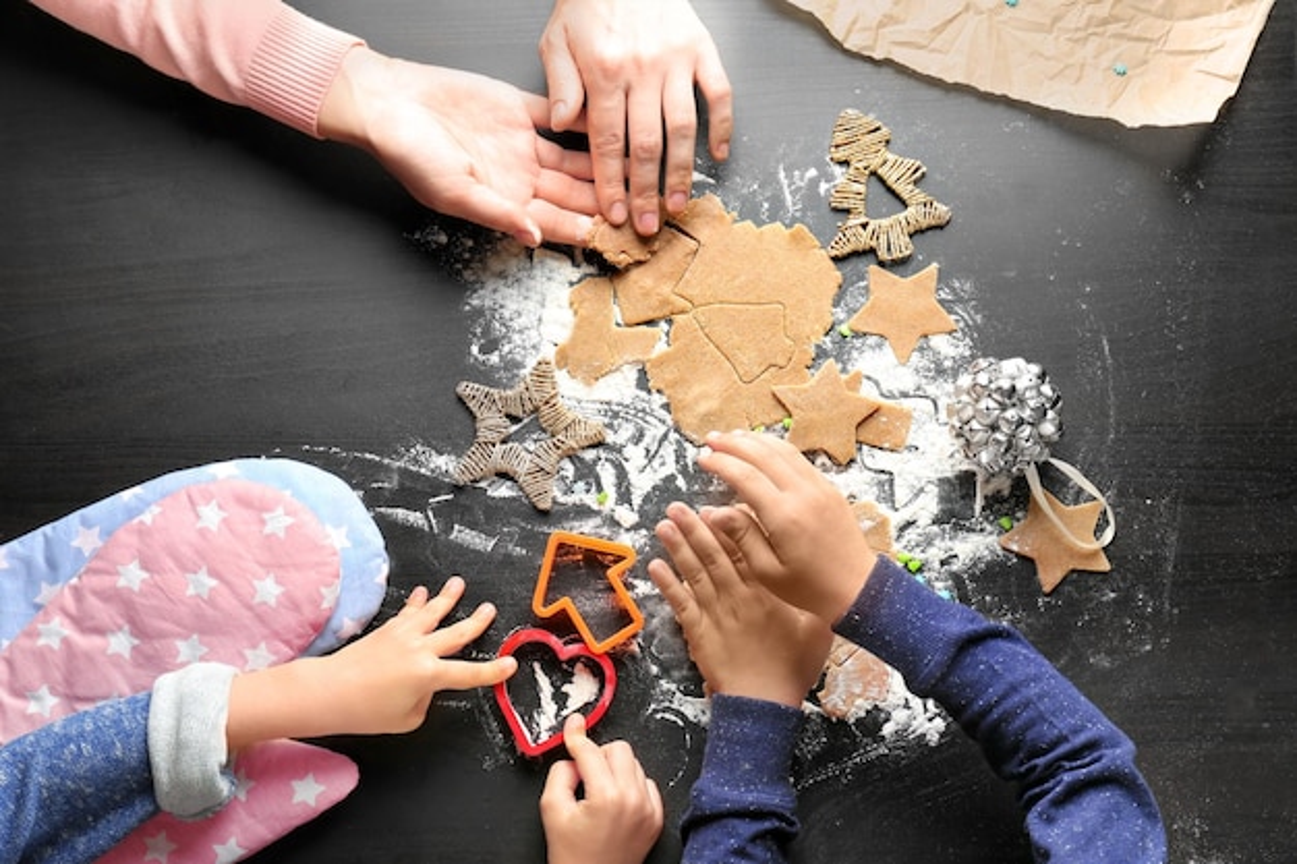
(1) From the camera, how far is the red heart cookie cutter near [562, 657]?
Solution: 100.4 cm
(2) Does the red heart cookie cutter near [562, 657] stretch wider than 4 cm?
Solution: Yes
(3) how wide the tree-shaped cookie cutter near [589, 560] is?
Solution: 6.1 cm
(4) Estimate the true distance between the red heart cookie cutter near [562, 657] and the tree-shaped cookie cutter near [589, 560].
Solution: 5.5 cm
